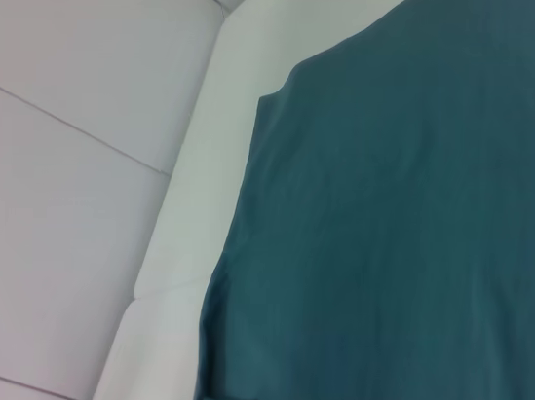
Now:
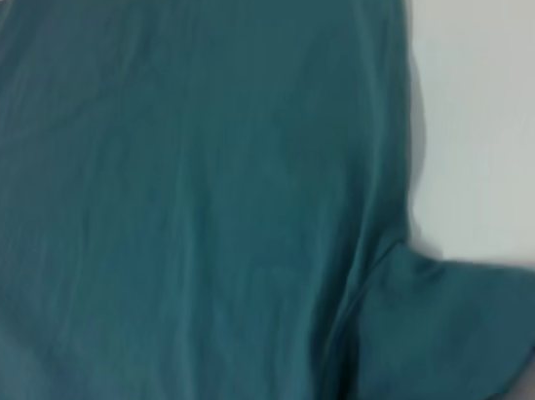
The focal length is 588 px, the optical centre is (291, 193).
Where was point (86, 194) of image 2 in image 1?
[375, 285]
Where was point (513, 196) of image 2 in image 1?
out of view
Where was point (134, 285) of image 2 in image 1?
[436, 385]
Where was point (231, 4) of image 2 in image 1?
[519, 112]
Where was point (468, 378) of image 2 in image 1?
out of view
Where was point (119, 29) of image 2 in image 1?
[395, 128]
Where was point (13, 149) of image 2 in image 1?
[297, 231]
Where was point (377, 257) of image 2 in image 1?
out of view
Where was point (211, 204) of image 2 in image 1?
[516, 317]
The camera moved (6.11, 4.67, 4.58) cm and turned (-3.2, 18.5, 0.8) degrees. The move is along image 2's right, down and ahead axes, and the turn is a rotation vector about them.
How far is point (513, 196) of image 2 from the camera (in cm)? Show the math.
In image 1: out of view, so can't triangulate
Estimated depth: about 24.0 cm
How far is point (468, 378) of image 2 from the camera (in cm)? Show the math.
In image 1: out of view, so can't triangulate
Estimated depth: about 22.0 cm
